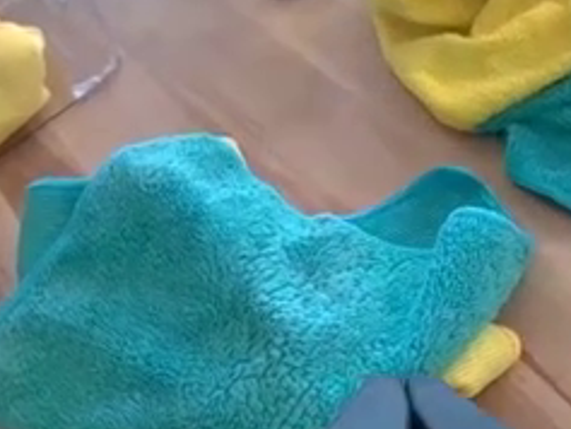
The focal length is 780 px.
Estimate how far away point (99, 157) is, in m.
0.437
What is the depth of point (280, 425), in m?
0.264
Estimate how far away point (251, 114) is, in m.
0.425
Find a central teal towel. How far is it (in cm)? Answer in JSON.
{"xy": [239, 309], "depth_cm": 28.6}
